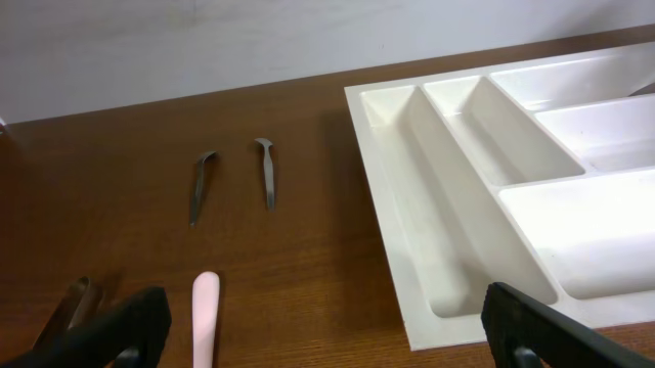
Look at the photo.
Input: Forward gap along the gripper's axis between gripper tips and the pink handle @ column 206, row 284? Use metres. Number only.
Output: 0.138
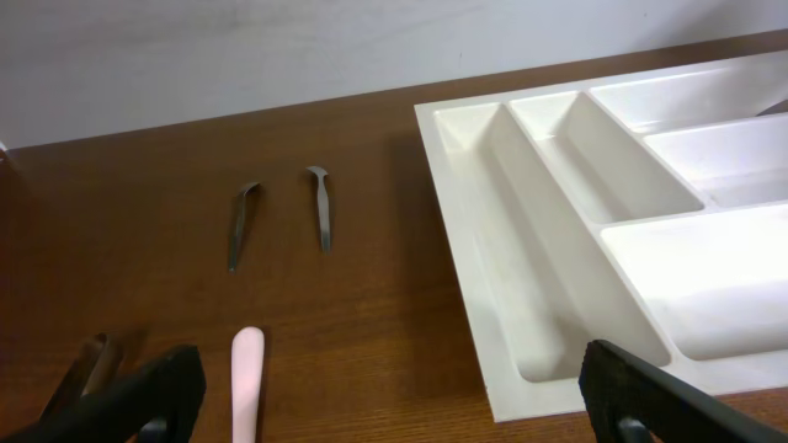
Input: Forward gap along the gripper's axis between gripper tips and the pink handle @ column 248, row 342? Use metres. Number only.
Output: 0.138
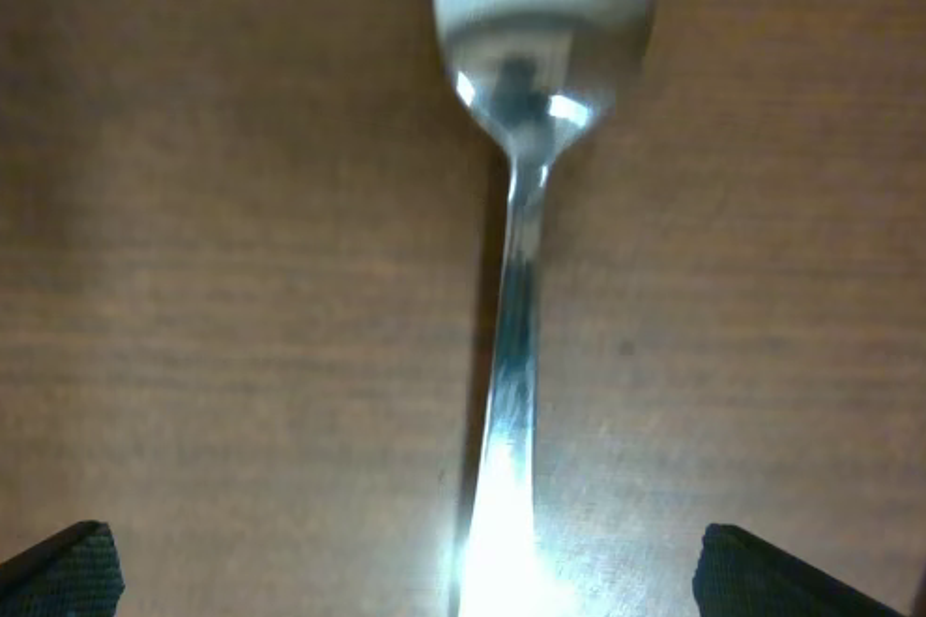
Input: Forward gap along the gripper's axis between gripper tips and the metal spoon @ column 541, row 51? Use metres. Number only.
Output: 0.058
